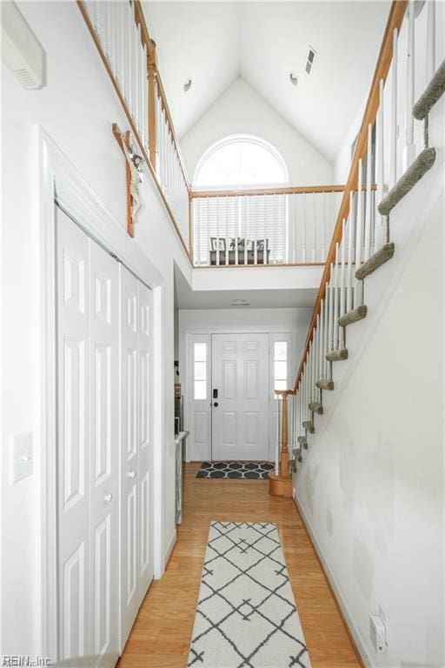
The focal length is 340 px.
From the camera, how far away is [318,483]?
2617 millimetres

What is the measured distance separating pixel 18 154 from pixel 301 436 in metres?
3.12

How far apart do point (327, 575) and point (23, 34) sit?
9.62 ft

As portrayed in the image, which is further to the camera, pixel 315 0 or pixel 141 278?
pixel 315 0

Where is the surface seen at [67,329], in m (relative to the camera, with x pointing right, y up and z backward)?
(-0.53, 0.02, -1.17)

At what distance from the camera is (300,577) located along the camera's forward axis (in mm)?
2312

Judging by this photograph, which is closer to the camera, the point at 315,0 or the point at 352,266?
the point at 352,266

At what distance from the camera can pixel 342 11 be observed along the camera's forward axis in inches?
121

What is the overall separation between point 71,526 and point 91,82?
158 cm

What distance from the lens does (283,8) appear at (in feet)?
11.5

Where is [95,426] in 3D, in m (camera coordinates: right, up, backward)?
(-0.53, -0.38, -1.42)

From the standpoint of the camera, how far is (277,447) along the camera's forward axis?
3812mm

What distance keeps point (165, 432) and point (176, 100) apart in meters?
4.20

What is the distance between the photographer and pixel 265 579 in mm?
2297

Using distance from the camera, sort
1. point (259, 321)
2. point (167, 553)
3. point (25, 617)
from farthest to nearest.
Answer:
point (259, 321)
point (167, 553)
point (25, 617)

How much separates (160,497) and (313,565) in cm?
121

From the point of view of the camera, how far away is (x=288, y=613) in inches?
78.2

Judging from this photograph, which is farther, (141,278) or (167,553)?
(167,553)

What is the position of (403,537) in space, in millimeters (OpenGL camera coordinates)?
(681, -763, -1288)

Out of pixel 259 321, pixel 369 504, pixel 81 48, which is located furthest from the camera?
pixel 259 321

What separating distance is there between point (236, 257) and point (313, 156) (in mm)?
2661

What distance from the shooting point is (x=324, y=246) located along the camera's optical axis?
406cm

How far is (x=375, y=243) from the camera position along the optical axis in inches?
64.7
